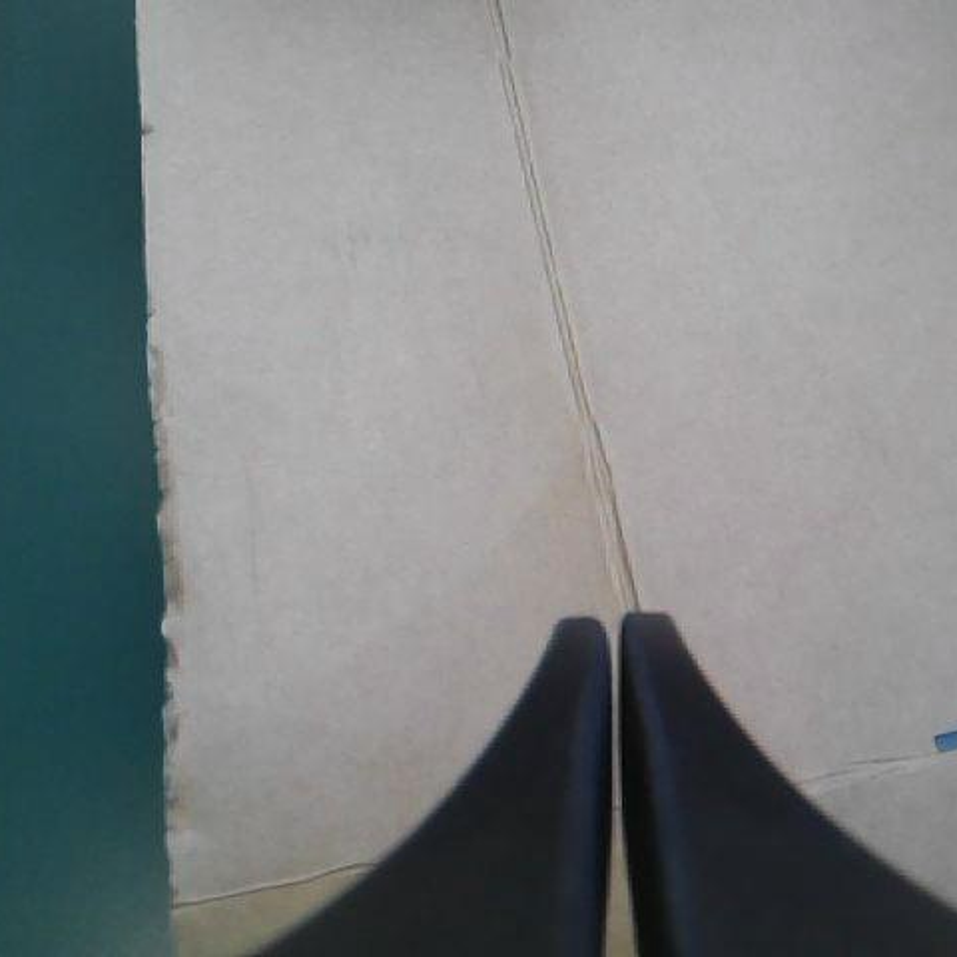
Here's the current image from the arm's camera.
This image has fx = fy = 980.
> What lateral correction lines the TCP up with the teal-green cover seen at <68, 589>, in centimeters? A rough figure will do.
left by 13
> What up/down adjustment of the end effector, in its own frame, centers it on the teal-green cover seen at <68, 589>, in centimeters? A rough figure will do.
down by 5
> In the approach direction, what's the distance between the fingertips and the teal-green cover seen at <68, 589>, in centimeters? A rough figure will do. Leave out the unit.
11
